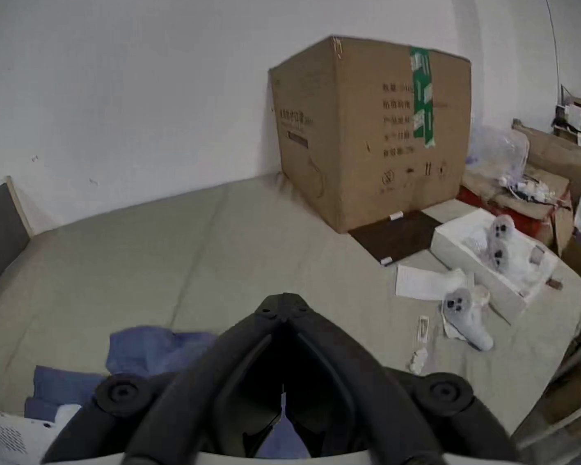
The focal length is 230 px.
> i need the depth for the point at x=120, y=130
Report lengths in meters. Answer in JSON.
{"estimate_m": 0.771}
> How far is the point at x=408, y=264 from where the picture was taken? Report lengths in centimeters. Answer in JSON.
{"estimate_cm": 48.3}
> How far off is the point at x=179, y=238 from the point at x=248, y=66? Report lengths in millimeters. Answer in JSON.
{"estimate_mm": 767}
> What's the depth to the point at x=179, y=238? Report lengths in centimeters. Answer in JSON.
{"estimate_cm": 66.8}
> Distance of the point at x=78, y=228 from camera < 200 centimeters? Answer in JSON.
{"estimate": true}
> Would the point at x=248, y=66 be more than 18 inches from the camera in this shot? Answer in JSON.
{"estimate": true}
